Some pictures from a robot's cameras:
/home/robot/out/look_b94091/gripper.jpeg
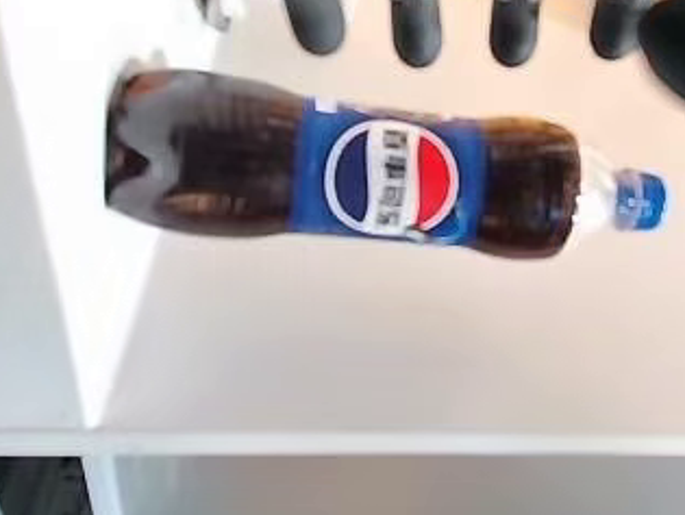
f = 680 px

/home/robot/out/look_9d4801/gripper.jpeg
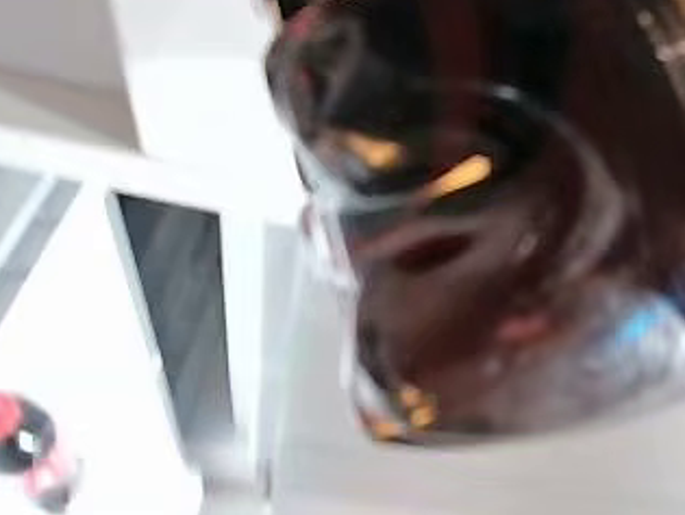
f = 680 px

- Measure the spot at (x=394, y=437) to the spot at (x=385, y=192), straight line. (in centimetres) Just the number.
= 3.5
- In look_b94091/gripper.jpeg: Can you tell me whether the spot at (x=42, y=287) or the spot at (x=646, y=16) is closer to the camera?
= spot at (x=646, y=16)
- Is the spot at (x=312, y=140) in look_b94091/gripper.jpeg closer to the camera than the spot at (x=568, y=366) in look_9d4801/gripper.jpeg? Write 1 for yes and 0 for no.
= 0
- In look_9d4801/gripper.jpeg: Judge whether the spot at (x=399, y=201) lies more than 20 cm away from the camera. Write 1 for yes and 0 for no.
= 0
